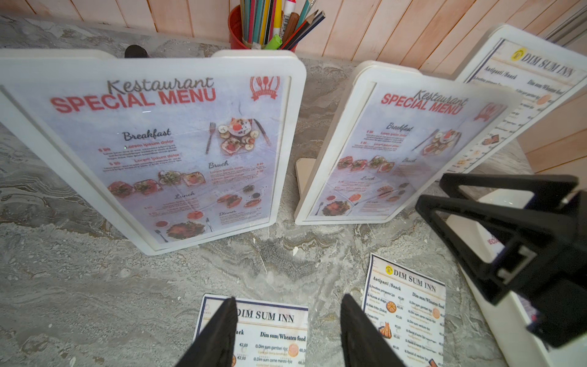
In this image, is the white paper menu sheet @ (510, 70) less than 20 centimeters from the tips of the fingers?

No

From the wrist camera view, how far is the white plastic menu holder @ (166, 138) from the fingertips? [cm]

Around 12.6 centimeters

